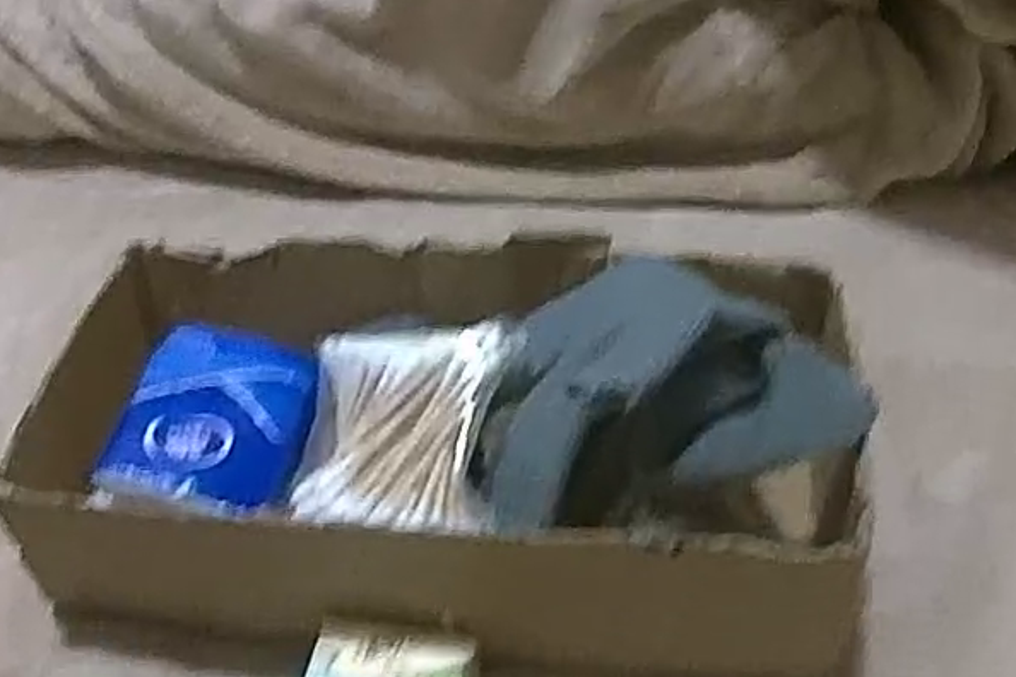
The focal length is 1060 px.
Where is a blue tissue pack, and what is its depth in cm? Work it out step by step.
Pixel: (218, 414)
Edges: (128, 400), (302, 451)
Span in the image = sqrt((302 - 128)^2 + (451 - 400)^2) = 181 px
Real span ≈ 5.7 cm
Depth = focal length * real span / span in the image = 1060 * 5.7 / 181 = 33.4 cm
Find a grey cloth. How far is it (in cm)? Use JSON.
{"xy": [637, 383], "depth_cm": 25.9}
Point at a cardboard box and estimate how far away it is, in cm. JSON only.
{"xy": [712, 607], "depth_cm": 26.7}
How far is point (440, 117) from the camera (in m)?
0.501
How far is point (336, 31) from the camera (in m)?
0.493
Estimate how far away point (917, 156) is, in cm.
45.7
